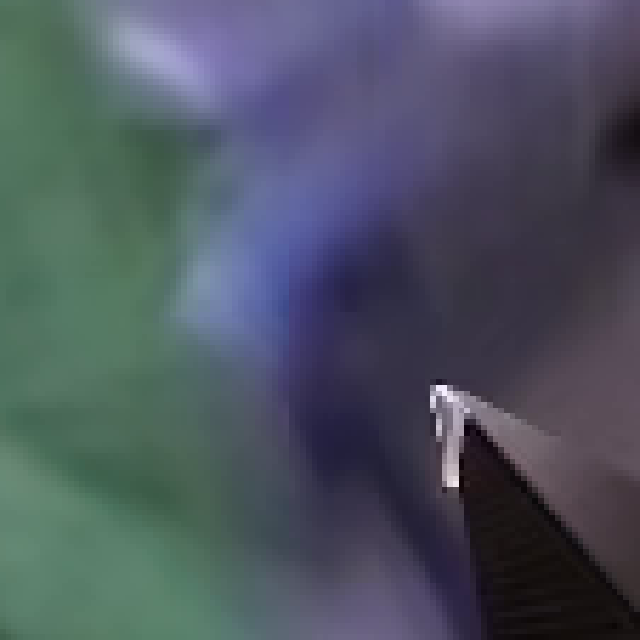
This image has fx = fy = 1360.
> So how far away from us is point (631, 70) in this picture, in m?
I'd estimate 0.635 metres.
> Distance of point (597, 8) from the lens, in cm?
I'd estimate 63.1 centimetres.
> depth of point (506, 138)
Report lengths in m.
Looks like 0.595 metres.
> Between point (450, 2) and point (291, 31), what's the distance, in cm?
About 8.2 centimetres apart.
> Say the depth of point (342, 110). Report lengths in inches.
Estimated at 21.9 inches.
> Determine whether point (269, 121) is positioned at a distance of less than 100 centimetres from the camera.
Yes.
